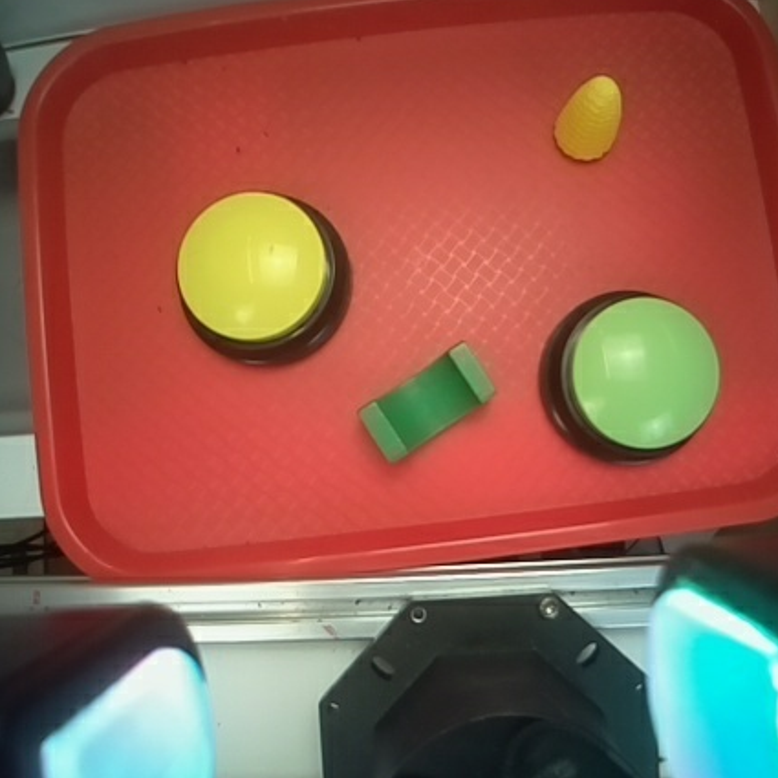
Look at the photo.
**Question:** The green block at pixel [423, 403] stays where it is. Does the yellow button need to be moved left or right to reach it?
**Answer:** right

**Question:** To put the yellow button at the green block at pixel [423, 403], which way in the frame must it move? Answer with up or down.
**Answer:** down

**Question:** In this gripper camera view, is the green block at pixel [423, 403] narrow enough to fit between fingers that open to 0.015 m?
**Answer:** No.

